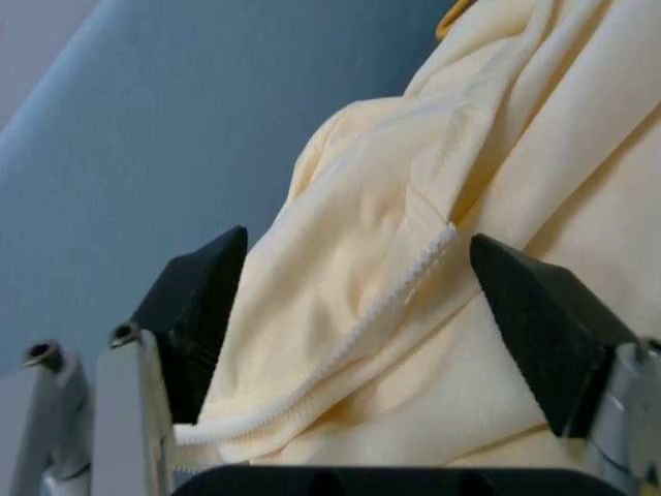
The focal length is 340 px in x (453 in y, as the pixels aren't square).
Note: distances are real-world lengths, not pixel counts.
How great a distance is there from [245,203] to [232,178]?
0.102 feet

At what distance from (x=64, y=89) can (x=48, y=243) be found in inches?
5.76

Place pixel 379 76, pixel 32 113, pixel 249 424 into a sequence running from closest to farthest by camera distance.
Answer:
1. pixel 249 424
2. pixel 32 113
3. pixel 379 76

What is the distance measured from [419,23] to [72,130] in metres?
0.508

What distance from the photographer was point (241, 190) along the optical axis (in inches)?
18.96

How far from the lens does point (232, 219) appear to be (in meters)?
0.479

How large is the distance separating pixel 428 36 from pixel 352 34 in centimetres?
12.9

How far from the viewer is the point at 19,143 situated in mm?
408

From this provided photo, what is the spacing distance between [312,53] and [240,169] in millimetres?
167

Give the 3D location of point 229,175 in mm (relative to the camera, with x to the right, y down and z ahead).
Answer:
(-139, -80, 475)

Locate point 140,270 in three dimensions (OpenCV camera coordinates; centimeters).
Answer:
(-25.4, 2.0, 45.4)

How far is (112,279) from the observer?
445mm

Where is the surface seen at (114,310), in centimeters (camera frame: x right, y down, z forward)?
(-28.8, 6.1, 44.9)

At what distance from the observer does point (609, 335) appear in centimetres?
7.9

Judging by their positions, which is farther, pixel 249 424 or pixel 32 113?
pixel 32 113

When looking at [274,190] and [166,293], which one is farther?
[274,190]

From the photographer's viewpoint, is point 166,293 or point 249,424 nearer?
point 166,293

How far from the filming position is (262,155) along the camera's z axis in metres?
0.486

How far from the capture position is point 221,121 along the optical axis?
46.5cm

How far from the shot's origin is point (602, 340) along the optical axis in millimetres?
77

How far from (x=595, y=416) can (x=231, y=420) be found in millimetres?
138

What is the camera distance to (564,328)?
8.6 centimetres

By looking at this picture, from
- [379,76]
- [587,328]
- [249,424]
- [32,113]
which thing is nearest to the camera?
[587,328]
